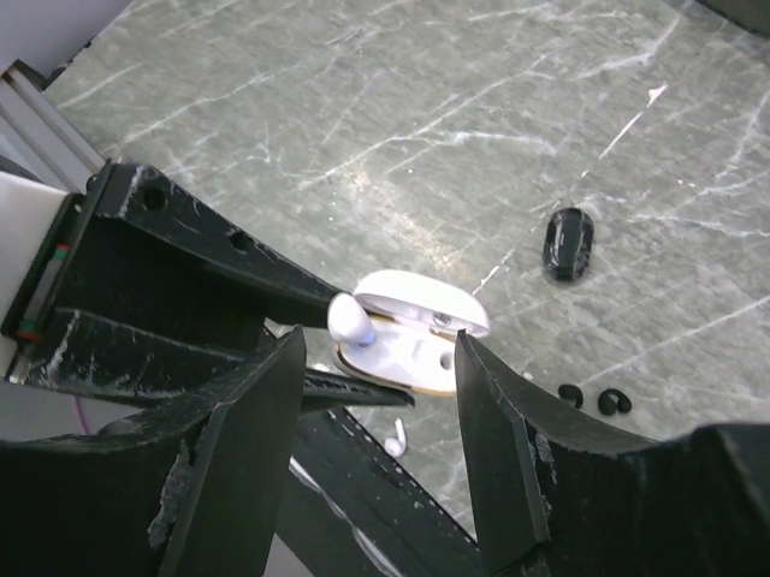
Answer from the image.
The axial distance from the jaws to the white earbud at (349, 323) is 0.012 m.
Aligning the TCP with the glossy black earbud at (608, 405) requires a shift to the right.
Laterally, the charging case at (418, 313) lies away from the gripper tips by 0.014 m right.
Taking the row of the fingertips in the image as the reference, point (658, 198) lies above it.
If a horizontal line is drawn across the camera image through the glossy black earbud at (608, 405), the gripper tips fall above it.
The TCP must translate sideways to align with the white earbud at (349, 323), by 0.010 m left.
